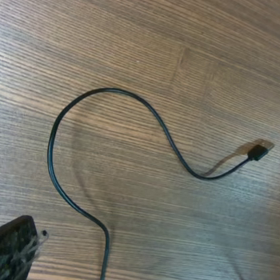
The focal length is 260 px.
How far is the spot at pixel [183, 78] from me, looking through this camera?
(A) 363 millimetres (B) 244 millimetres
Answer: B
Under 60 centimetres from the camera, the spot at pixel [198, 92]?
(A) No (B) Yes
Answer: B
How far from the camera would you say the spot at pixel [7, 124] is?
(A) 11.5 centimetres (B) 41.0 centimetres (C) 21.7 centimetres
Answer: C
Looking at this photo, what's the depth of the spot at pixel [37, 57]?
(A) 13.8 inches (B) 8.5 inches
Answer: B
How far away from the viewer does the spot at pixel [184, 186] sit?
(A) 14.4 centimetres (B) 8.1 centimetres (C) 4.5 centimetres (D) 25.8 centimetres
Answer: D
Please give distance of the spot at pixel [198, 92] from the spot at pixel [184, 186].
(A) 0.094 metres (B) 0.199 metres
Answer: A
